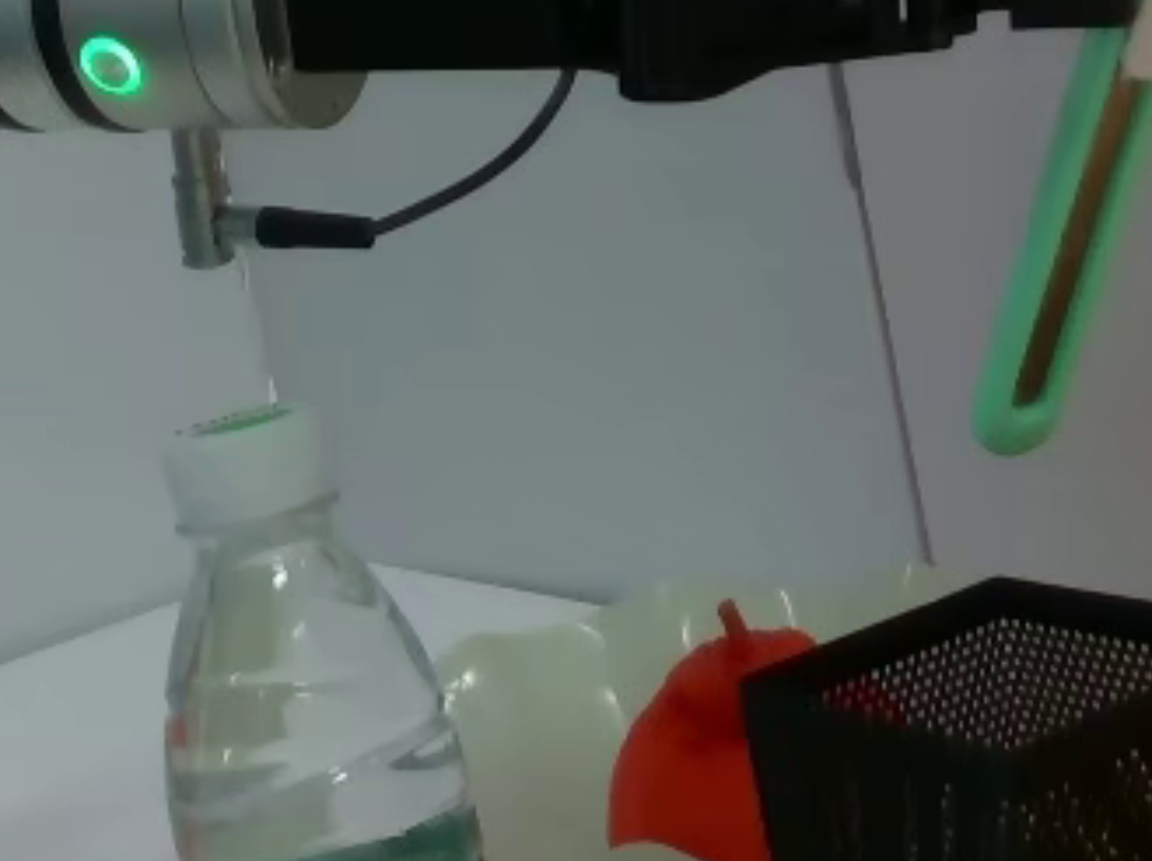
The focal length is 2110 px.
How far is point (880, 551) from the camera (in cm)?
72.7
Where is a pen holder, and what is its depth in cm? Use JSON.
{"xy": [992, 771], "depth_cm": 35.3}
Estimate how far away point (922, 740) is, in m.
0.366
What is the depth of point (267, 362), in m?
1.042
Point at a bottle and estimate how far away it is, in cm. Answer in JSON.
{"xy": [323, 824], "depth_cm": 40.4}
